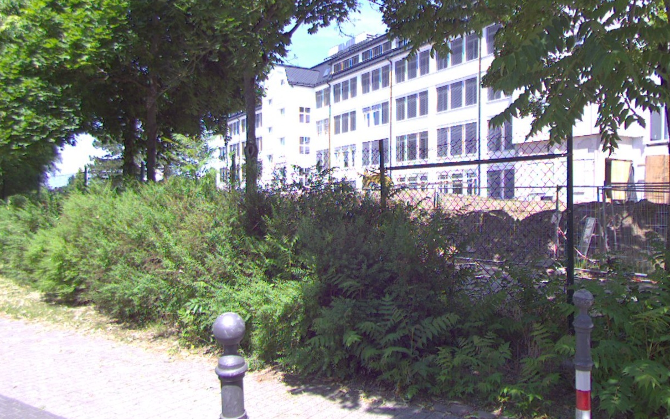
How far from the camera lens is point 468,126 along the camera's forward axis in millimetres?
48813

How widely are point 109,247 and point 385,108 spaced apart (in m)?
54.1

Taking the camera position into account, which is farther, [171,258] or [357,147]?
[357,147]

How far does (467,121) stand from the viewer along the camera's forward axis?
48.7m

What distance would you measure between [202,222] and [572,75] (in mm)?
4062

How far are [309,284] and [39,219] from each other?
6625 mm

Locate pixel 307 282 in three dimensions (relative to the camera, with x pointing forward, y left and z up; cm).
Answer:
(476, 24, -62)

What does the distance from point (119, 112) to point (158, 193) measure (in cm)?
668

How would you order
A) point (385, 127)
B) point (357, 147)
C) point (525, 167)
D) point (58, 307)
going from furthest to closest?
point (357, 147) → point (385, 127) → point (525, 167) → point (58, 307)

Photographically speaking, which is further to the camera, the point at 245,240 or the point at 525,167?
the point at 525,167

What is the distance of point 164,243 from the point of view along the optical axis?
229 inches

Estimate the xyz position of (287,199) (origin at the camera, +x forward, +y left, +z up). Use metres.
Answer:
(6.07, 0.52, 0.10)

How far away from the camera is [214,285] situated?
5.47 m

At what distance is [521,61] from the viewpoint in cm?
336

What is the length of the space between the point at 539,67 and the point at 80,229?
215 inches

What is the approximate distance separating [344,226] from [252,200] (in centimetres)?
152

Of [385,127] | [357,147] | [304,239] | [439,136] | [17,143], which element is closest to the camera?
[304,239]

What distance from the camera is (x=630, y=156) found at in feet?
117

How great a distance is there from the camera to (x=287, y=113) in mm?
72232

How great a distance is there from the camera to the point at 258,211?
6614 millimetres

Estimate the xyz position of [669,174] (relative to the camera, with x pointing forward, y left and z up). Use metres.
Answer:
(4.34, -2.69, 0.27)

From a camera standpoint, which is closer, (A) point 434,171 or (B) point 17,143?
(B) point 17,143

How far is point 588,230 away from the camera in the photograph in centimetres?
1302
